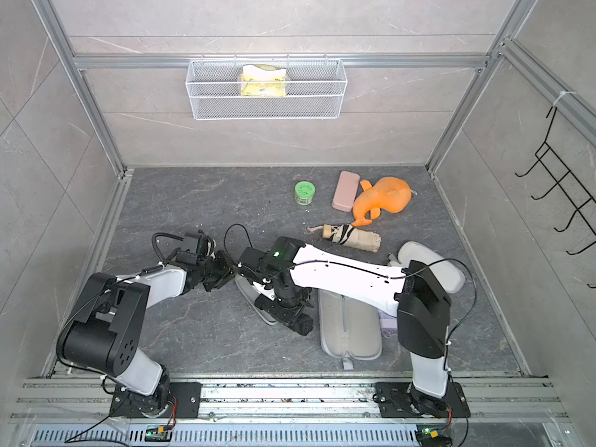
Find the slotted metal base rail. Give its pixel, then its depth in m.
(207, 412), 0.739 m
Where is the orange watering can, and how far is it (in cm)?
(393, 194), 105.6 cm
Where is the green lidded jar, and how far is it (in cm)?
(305, 190), 110.2 cm
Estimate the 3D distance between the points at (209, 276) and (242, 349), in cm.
20.4
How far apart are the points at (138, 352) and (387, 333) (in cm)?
61.6
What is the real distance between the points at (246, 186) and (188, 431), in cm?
72.6
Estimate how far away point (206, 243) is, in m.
0.789
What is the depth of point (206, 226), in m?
1.067
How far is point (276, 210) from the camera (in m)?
1.112
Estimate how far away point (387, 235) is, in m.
1.046
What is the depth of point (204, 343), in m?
0.837
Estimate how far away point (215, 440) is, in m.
0.709
